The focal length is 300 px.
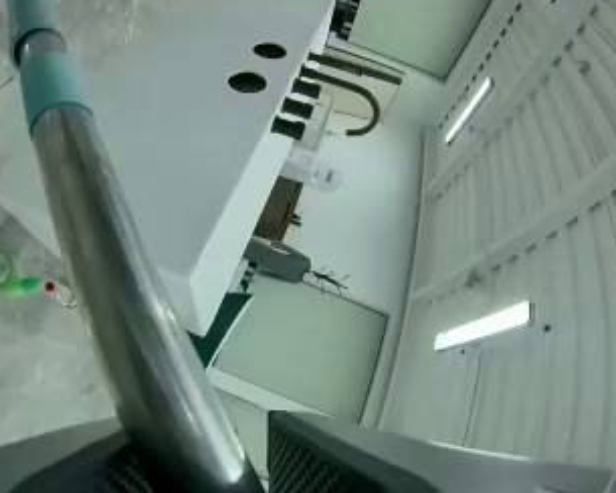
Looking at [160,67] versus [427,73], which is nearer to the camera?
[160,67]

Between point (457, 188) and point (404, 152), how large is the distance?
5.032 feet

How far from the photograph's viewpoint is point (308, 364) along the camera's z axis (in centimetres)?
383.2

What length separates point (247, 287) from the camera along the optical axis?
3.983 meters

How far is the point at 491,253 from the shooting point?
3.062 meters

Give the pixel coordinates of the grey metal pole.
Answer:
(106, 249)

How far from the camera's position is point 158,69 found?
0.750 metres

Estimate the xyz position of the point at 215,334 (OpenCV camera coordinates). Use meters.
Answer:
(-0.940, 0.921, 2.973)

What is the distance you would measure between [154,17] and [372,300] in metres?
4.146

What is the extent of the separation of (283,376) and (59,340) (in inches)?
122.25

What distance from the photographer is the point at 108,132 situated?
609 millimetres

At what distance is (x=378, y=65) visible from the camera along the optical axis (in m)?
5.547

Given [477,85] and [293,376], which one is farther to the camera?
[477,85]

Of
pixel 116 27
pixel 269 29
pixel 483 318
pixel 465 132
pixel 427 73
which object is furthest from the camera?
pixel 427 73

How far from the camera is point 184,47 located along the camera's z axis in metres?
0.824

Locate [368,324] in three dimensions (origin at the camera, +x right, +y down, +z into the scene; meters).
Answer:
(0.870, 1.073, 4.289)

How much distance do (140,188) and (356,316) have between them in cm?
400.5

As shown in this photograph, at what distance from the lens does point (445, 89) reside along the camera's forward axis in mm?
5731
